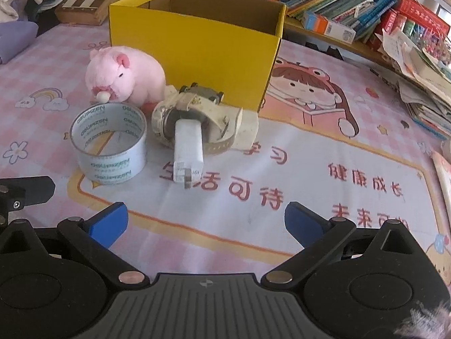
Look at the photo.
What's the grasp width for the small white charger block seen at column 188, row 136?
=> 2.7 centimetres
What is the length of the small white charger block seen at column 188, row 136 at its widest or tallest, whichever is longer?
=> 6.8 centimetres
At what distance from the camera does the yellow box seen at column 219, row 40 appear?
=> 28.9 centimetres
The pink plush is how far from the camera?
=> 24.0 centimetres
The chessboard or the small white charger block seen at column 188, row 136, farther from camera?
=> the chessboard
